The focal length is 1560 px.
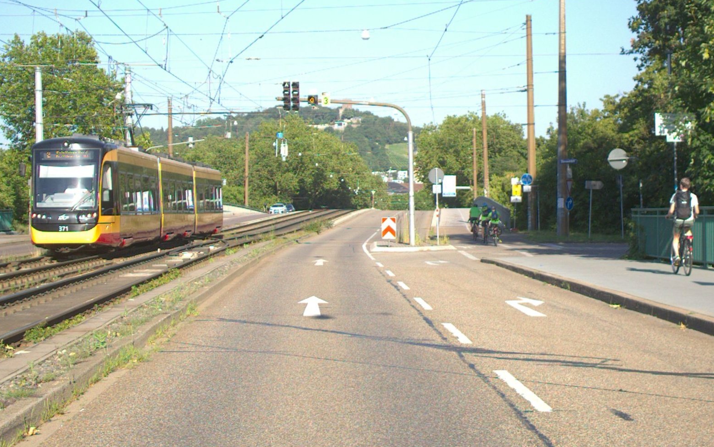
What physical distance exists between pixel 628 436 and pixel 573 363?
5.01 metres

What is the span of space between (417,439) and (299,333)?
8.78m

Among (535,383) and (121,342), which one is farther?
(121,342)

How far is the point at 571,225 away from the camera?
233ft

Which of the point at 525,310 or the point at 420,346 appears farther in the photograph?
the point at 525,310

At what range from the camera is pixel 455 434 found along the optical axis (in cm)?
1059

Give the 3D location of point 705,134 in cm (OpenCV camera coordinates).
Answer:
(760, -193, 3422)

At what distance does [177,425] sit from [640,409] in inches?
141

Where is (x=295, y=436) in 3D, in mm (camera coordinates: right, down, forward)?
(-412, 1415, 10438)

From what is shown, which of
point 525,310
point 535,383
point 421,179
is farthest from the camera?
point 421,179

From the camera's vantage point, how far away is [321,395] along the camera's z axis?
12727 millimetres

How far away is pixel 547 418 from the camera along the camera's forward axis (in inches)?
448

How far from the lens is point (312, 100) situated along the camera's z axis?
57.9 meters

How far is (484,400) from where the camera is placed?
1246cm

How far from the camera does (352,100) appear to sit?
58.3 m

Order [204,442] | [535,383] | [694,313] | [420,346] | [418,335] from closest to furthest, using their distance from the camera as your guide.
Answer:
[204,442] < [535,383] < [420,346] < [418,335] < [694,313]

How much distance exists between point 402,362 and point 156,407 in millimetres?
4140

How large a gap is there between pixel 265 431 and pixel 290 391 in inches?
102

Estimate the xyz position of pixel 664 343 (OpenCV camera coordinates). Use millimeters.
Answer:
(3479, 1351, 17728)

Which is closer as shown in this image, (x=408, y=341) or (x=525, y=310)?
(x=408, y=341)

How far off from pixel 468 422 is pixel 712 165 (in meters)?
25.5

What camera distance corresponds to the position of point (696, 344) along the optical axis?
696 inches

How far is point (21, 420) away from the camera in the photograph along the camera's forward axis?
33.2ft
